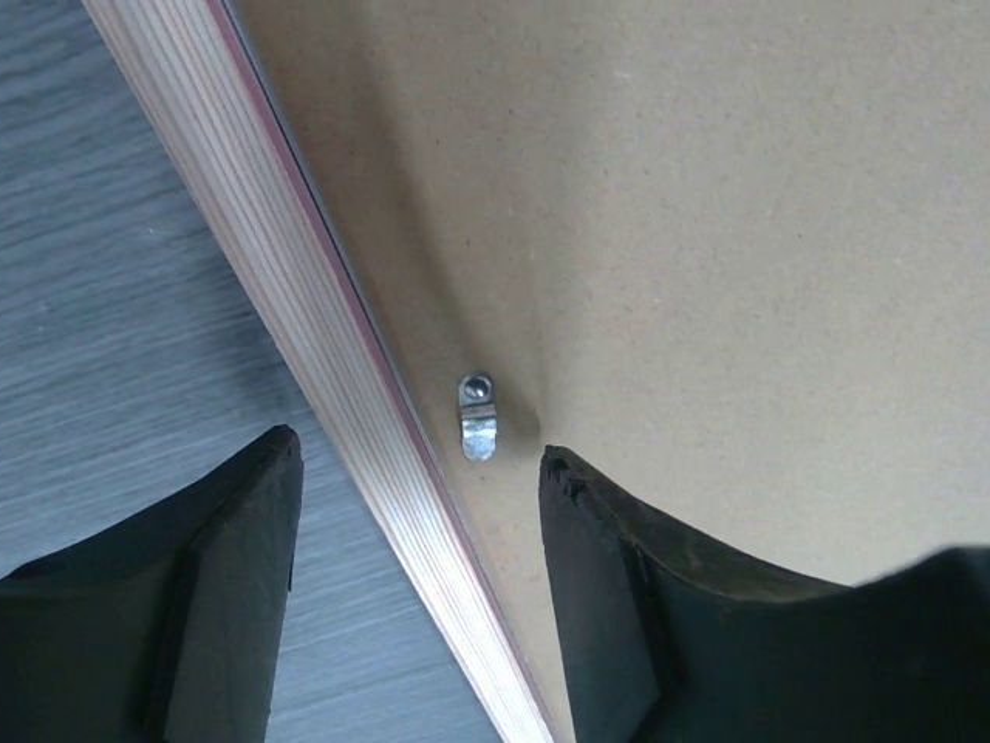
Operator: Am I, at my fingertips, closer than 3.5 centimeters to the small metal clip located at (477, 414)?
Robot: Yes.
